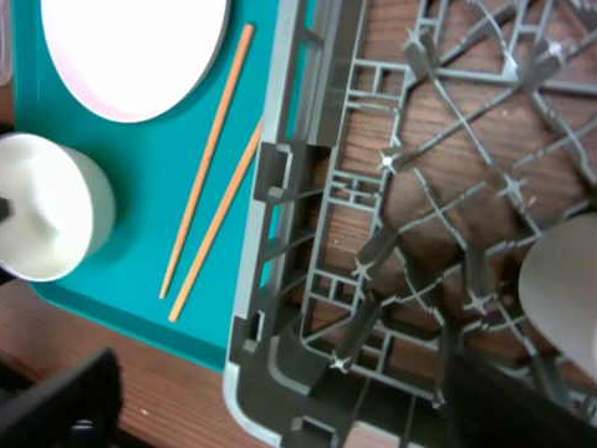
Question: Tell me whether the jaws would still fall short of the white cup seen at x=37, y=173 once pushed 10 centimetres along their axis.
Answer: yep

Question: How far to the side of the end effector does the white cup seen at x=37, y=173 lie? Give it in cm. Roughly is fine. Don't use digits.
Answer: twenty-two centimetres left

